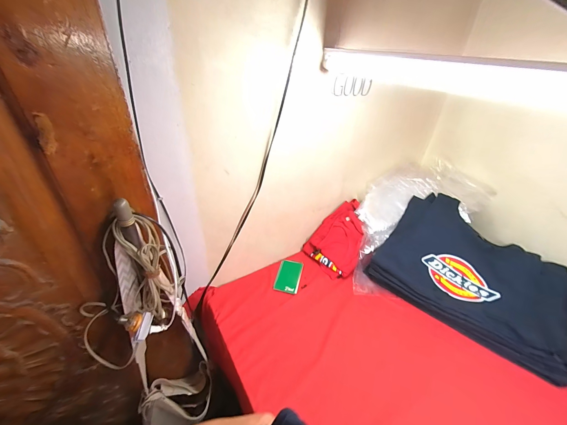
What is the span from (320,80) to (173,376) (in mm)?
1003

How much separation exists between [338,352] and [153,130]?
0.729m

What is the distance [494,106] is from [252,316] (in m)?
1.078

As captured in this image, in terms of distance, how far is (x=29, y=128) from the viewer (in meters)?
0.376

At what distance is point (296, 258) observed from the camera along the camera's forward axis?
1.003 metres

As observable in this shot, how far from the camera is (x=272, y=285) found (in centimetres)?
88.0

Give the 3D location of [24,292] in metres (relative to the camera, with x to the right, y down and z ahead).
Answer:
(-0.480, 0.148, 0.471)

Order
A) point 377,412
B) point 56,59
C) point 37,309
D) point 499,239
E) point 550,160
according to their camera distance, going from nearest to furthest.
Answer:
point 56,59
point 37,309
point 377,412
point 550,160
point 499,239

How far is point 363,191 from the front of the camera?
103.0 centimetres

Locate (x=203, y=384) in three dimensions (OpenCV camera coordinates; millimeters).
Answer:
(-265, 566, 838)

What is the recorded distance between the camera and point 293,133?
0.736 metres

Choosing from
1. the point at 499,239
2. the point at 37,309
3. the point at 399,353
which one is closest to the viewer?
the point at 37,309

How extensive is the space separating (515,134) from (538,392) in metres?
0.758

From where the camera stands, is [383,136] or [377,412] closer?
[377,412]

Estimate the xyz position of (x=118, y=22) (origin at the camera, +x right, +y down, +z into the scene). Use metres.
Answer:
(-0.281, -0.323, 0.432)

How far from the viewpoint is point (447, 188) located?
1.024 metres

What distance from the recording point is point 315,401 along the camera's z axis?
61.7 centimetres

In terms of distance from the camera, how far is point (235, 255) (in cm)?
84.9

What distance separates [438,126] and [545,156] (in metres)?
0.368

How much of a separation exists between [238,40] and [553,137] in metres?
0.965

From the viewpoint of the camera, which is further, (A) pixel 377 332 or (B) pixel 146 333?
(A) pixel 377 332

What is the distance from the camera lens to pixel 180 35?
517mm

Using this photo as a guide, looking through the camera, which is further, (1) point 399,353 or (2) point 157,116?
(1) point 399,353
